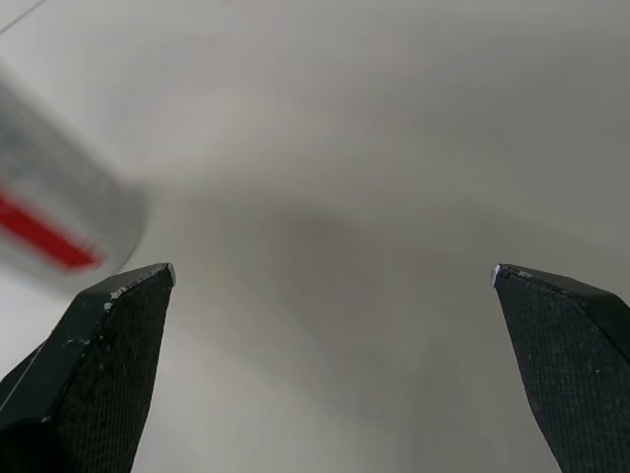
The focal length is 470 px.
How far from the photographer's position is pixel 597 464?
69mm

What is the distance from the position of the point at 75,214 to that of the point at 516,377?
0.132 metres

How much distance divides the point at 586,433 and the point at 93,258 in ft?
0.443

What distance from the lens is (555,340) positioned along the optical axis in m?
0.079

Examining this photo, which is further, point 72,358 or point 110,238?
point 110,238

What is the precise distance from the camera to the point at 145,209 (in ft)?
0.498

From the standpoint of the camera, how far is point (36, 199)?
128 mm

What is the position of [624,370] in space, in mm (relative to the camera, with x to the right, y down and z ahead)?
(41, 18, 64)

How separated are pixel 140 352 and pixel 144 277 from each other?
0.013 m

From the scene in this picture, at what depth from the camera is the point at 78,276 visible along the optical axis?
0.473ft

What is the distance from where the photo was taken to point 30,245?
0.136 metres

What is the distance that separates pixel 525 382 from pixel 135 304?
0.234 feet

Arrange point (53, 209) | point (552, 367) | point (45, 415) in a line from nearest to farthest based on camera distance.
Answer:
1. point (45, 415)
2. point (552, 367)
3. point (53, 209)

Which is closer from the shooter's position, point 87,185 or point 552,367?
point 552,367

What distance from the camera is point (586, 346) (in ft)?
0.235

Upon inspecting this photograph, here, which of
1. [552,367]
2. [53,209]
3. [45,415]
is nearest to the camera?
[45,415]

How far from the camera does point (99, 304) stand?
2.64 inches

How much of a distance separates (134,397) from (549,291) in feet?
0.235

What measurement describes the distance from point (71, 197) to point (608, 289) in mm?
149

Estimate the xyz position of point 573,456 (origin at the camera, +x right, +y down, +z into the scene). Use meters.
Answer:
(0.040, 0.034, 0.074)

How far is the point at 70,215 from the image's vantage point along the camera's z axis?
0.144 meters

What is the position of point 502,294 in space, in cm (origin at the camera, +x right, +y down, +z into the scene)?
(3.8, 1.2, 9.7)
